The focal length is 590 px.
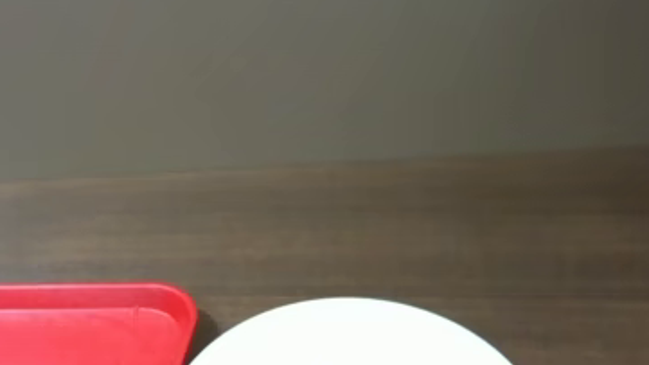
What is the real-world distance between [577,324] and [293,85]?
34.8cm

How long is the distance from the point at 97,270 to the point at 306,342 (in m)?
0.21

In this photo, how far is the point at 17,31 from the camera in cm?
57.8

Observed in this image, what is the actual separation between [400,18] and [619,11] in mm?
202

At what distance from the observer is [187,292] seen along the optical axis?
1.418ft

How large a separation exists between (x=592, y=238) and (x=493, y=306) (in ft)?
0.41

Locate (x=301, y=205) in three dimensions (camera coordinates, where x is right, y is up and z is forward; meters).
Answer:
(-0.024, -0.022, 0.551)

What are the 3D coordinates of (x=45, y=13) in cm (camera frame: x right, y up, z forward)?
(-28.7, 17.4, 57.0)

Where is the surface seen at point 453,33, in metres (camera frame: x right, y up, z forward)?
(0.123, 0.145, 0.582)

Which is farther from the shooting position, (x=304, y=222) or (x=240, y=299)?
(x=304, y=222)

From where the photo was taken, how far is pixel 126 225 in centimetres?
53.3

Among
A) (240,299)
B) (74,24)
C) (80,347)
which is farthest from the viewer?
(74,24)

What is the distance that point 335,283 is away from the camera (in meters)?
0.44

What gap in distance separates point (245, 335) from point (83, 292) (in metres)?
0.15

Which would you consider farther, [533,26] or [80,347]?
[533,26]

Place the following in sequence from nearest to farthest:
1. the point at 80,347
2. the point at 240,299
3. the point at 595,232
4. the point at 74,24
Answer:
the point at 80,347, the point at 240,299, the point at 595,232, the point at 74,24

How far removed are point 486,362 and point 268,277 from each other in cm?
18.2

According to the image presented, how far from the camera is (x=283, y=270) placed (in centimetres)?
45.5

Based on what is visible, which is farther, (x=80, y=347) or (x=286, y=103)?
(x=286, y=103)

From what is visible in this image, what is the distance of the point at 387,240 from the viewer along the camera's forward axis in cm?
48.7

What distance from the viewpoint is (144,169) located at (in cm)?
64.4

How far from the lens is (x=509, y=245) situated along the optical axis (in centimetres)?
47.0

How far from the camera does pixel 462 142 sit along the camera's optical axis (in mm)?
630
